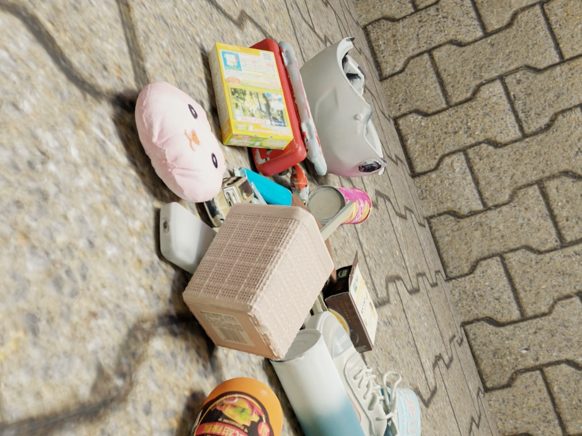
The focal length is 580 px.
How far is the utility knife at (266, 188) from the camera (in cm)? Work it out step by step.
Edges: (234, 172), (291, 201)
True size across the line of sight ≈ 8.6 cm
Size in the image = sqrt((291 - 234)^2 + (201 - 172)^2) = 64 px
Distance = focal length * true size / size in the image = 580 * 8.6 / 64 = 77.9 cm
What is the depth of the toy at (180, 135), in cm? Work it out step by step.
Edges: (151, 82), (206, 201)
True size across the line of sight ≈ 12.9 cm
Size in the image = sqrt((206 - 151)^2 + (201 - 82)^2) = 131 px
Distance = focal length * true size / size in the image = 580 * 12.9 / 131 = 57.1 cm
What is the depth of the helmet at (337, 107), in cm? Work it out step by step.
Edges: (326, 47), (360, 176)
True size across the line of sight ≈ 23.7 cm
Size in the image = sqrt((360 - 326)^2 + (176 - 47)^2) = 133 px
Distance = focal length * true size / size in the image = 580 * 23.7 / 133 = 103.4 cm
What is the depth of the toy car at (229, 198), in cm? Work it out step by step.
Edges: (207, 215), (249, 181)
True size across the line of sight ≈ 5.8 cm
Size in the image = sqrt((249 - 207)^2 + (215 - 181)^2) = 54 px
Distance = focal length * true size / size in the image = 580 * 5.8 / 54 = 62.3 cm
